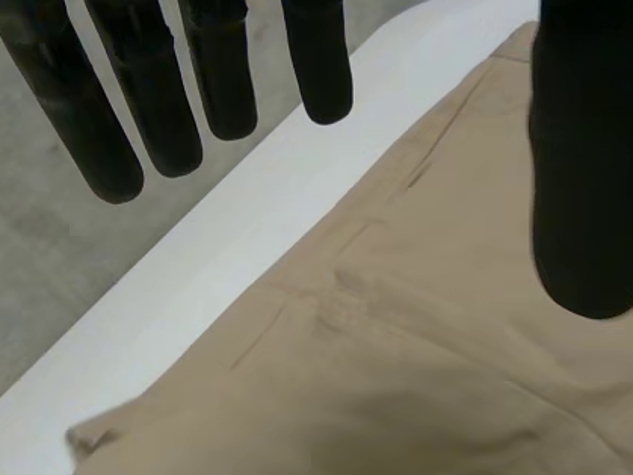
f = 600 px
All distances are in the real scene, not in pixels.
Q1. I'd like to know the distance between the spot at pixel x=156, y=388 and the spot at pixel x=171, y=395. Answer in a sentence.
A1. Taking depth into account, the spot at pixel x=156, y=388 and the spot at pixel x=171, y=395 are 2.5 centimetres apart.

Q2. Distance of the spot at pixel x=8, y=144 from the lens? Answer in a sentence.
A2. The depth at the spot at pixel x=8, y=144 is 61.1 centimetres.

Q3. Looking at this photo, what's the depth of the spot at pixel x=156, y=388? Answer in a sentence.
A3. In this image, the depth of the spot at pixel x=156, y=388 is roughly 42.9 centimetres.

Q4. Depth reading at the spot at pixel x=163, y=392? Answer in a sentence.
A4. In this image, the depth of the spot at pixel x=163, y=392 is roughly 42.1 centimetres.

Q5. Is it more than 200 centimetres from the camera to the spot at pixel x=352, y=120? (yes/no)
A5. No

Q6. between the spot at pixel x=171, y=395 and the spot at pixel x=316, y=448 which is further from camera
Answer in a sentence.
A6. As for the spot at pixel x=171, y=395 and the spot at pixel x=316, y=448, the farther away is the spot at pixel x=171, y=395.

